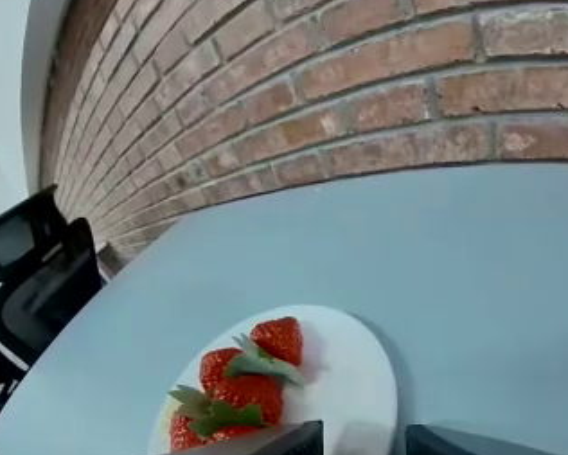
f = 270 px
<question>From the camera, how far is the surface at (290,189)?</question>
<answer>20 inches</answer>
<question>I need to know if the surface at (358,362) is closer than 3 inches to the camera. True or false?</question>
<answer>False</answer>
<question>Tell me how far into the scene the surface at (297,126) sits, measured from the camera.</question>
<answer>17 inches</answer>
<question>What's the as-the-crow-flies distance from the surface at (358,362) to the surface at (153,299)?</question>
<answer>13 inches</answer>
